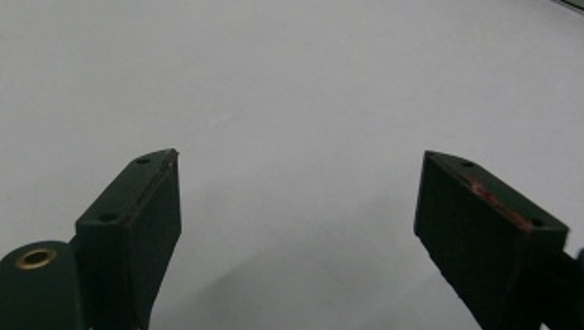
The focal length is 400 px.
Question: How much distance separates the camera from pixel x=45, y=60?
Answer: 18.1 centimeters

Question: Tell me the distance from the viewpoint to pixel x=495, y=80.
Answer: 18.3 centimeters

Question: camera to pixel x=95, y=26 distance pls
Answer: 20.0 centimeters

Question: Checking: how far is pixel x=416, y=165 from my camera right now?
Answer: 15.1 centimeters

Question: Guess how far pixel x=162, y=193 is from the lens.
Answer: 8.4 centimeters

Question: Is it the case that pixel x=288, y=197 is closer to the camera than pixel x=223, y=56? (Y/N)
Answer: Y

